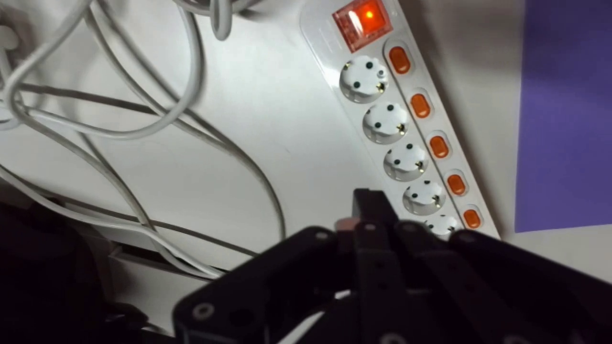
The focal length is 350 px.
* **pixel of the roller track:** not found
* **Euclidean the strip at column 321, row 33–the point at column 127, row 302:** 0.475 meters
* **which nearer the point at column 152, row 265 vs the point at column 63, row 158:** the point at column 63, row 158
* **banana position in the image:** not in view
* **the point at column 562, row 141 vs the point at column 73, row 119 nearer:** the point at column 562, row 141
